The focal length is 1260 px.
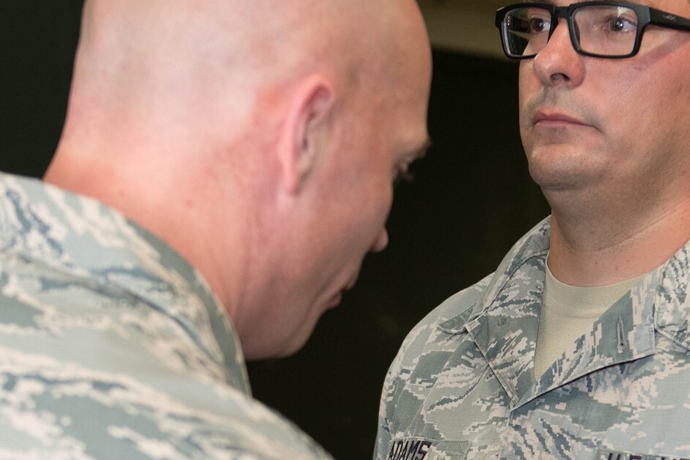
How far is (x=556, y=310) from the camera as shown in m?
1.55

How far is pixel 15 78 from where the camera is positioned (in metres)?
2.79

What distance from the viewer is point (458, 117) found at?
365 cm

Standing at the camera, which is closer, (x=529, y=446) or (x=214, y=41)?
(x=214, y=41)

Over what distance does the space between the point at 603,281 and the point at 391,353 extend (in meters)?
1.88

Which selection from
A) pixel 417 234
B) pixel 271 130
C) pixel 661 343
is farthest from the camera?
pixel 417 234

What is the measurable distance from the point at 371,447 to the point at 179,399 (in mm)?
2555

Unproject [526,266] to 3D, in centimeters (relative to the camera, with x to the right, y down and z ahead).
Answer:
(24, 5, 163)

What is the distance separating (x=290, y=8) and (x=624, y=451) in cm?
71

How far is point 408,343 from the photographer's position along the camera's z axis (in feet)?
5.65

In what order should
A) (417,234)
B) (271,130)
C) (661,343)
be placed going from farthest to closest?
(417,234) → (661,343) → (271,130)

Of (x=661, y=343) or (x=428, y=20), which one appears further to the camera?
(x=428, y=20)

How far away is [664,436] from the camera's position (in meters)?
1.33

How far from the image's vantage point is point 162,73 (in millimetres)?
862

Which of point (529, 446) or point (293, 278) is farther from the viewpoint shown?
point (529, 446)

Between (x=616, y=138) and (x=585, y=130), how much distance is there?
4 centimetres

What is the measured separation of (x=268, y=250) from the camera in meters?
0.88

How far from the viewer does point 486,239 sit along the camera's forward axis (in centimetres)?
355

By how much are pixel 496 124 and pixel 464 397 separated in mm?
2212

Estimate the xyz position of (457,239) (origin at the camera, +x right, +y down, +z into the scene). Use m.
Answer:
(0.32, 0.03, 3.52)

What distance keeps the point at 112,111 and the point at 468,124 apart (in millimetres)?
2833

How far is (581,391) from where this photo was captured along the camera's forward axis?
1.42 m

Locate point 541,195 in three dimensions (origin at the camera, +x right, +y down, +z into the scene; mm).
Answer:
(581, -101, 3695)
